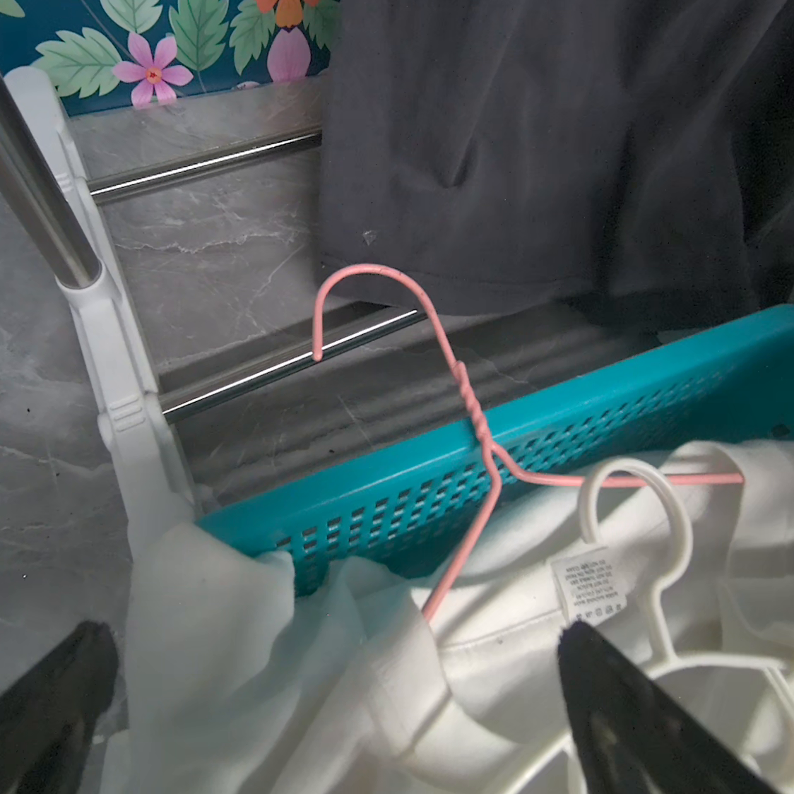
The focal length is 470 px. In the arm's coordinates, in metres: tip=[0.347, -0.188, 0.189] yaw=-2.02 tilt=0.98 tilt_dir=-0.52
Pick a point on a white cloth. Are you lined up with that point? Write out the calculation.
White cloth: pixel (311, 696)
Going straight down, the gripper lands at: (319, 651)
Gap right in the image ≈ -0.003 m
Gap up in the image ≈ -0.012 m
Image right, in the arm's axes = (cos(yaw), sin(yaw)) = (cos(-2.02), sin(-2.02)) = (-0.434, -0.901)
Image up, in the arm's axes = (-sin(yaw), cos(yaw)) = (0.901, -0.434)
Move = gap right * image right + gap up * image up = -0.003 * (-0.434, -0.901) + (-0.012) * (0.901, -0.434) = (-0.010, 0.008) m
New position = tip + move = (0.347, -0.188) + (-0.010, 0.008) = (0.337, -0.180) m
Distance to move = sqrt((-0.010)^2 + 0.008^2) = 0.013 m
Lined up (within 0.02 m)? 0.013 < 0.02, so yes
